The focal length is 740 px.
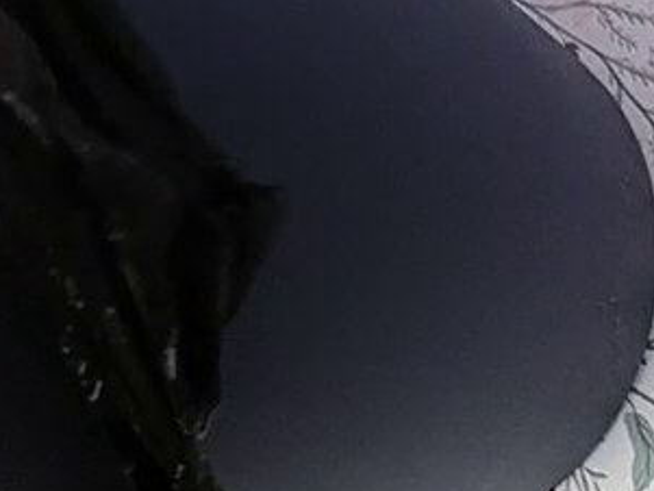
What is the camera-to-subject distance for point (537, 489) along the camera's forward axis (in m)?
0.204

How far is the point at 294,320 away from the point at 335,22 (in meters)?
0.046

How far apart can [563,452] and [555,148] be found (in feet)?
0.287

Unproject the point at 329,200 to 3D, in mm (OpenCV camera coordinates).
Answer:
(0, -7, 110)

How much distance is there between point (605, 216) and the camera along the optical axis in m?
0.175

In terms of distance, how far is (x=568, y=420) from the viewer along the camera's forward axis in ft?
0.599

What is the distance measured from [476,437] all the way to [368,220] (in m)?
0.067

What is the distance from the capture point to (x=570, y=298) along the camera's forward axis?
0.539ft

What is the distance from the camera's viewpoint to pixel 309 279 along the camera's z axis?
11.0cm

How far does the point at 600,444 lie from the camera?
20.7 centimetres

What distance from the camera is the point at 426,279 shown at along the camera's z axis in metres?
0.128

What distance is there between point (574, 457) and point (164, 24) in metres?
0.170

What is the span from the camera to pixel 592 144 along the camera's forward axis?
17.7 cm

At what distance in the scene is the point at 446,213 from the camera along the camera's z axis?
0.423ft

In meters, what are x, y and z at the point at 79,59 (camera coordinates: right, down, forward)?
(-0.028, -0.020, 0.078)

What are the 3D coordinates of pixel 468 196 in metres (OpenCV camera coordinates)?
(0.026, -0.009, 0.133)

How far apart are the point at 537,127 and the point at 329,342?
2.81 inches
